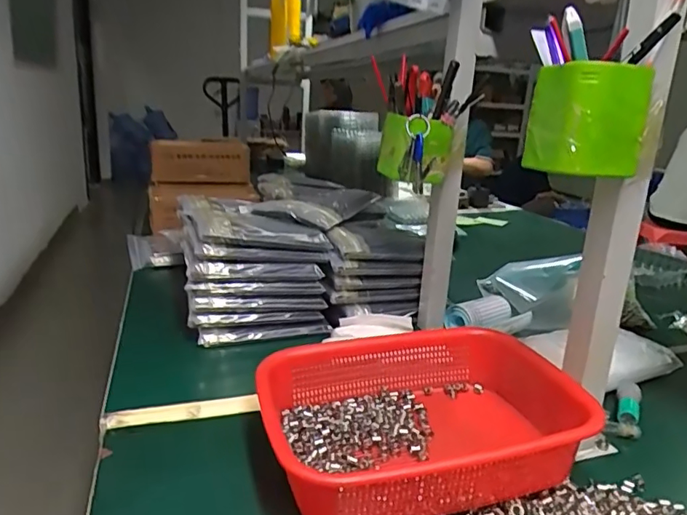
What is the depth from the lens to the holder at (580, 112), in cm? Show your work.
Edge pixels: (528, 119), (647, 119)
Physical size parallel to the image plane ≈ 9.5 cm
Size in the image = 647 - 528 = 119 px
Focal length ≈ 520 px
Distance = focal length * physical size / size in the image = 520 * 9.5 / 119 = 41.5 cm
